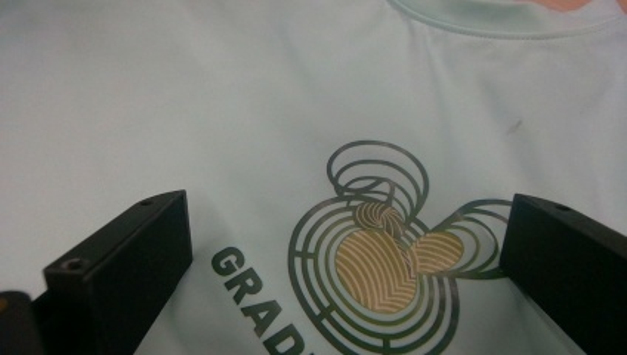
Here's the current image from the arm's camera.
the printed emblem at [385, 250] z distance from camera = 10 centimetres
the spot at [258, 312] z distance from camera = 9 centimetres
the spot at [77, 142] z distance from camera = 11 centimetres
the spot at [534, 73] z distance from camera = 13 centimetres
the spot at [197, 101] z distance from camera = 12 centimetres
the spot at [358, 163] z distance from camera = 11 centimetres
